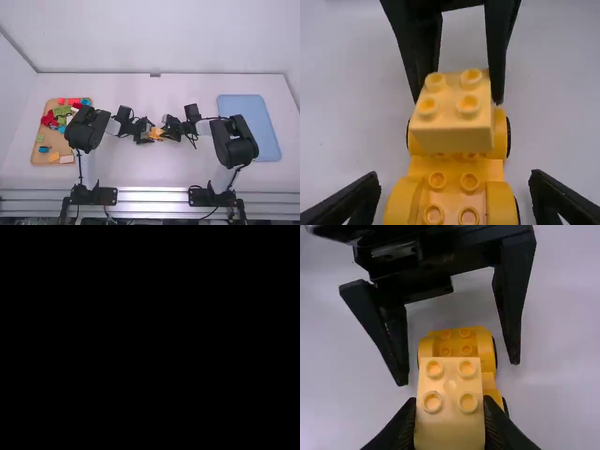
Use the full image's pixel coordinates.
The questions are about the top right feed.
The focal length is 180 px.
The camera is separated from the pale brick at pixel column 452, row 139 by 8.3 centimeters.
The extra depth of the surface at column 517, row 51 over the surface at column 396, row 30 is 11.6 centimeters.
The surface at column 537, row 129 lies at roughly 13.6 centimeters from the camera.
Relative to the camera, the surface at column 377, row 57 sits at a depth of 20.9 centimeters.
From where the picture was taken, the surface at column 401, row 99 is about 16.4 centimeters away.
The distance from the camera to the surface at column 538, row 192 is 8.4 centimeters.
